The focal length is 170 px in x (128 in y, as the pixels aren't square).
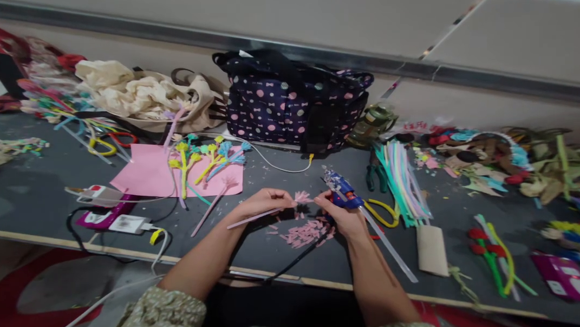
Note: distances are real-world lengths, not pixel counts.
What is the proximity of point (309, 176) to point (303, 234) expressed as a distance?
7.82 inches

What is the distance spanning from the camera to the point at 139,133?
1.698 feet

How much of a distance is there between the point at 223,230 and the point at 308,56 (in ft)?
1.850

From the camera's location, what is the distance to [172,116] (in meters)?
0.454

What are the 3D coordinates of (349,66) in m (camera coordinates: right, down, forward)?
(0.145, -0.313, 0.456)

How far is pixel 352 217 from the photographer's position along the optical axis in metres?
0.297

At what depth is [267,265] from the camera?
316 mm

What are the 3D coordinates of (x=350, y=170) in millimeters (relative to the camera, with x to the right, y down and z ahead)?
(181, 33, 522)

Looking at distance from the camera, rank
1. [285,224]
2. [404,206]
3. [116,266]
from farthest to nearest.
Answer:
[116,266] → [404,206] → [285,224]

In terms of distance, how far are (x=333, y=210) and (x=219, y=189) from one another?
272mm

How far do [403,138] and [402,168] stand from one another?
164 millimetres

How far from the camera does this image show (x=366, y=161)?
0.555 metres

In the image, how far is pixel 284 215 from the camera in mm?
392

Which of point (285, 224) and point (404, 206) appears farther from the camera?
point (404, 206)

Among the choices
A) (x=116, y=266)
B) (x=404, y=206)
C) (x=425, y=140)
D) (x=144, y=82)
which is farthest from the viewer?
(x=116, y=266)

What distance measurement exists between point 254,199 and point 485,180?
0.722 m

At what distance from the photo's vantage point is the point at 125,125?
1.725ft

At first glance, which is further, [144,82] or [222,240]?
[144,82]

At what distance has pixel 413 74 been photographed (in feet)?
1.440

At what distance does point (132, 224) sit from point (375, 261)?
0.470 m

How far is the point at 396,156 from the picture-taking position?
1.743ft

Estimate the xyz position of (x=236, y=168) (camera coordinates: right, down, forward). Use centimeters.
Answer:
(-14.8, 2.1, 46.8)

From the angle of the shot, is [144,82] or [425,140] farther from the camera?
[425,140]
